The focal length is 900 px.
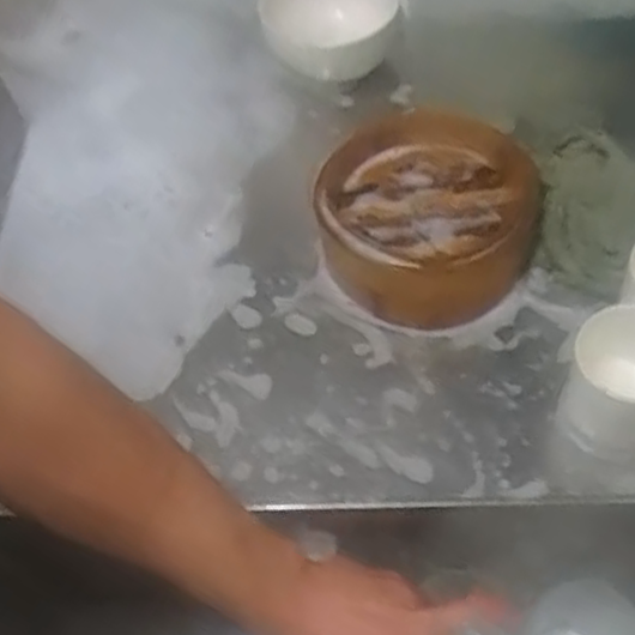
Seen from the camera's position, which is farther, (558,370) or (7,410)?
(558,370)

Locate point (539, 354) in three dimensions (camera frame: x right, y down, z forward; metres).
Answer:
(0.146, 0.024, 0.583)

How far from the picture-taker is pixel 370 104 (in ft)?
2.44

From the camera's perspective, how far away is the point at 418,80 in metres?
0.72

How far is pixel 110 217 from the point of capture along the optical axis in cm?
71.0

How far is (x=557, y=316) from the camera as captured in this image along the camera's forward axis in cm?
59.6

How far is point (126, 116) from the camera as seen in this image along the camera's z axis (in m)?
0.77

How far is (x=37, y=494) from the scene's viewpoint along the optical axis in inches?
17.54

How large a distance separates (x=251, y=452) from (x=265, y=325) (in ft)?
0.33

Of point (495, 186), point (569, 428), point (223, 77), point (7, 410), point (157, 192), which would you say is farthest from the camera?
point (223, 77)

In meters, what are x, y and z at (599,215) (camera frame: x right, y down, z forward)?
(0.191, -0.069, 0.603)

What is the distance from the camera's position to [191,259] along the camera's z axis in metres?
0.68

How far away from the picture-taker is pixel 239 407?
1.945ft

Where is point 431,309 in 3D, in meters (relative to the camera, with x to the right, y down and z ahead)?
(0.075, -0.005, 0.586)

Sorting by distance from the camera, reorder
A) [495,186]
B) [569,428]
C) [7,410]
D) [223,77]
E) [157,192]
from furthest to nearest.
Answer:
[223,77], [157,192], [495,186], [569,428], [7,410]

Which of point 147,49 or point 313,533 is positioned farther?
point 147,49

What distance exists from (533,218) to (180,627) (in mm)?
409

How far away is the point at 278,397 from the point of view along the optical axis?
1.944ft

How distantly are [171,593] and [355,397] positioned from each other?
24.7 centimetres

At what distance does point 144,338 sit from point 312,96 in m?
0.26

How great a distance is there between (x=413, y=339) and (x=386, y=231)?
0.249 feet

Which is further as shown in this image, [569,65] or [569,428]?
[569,65]

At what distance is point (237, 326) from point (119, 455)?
19.8cm
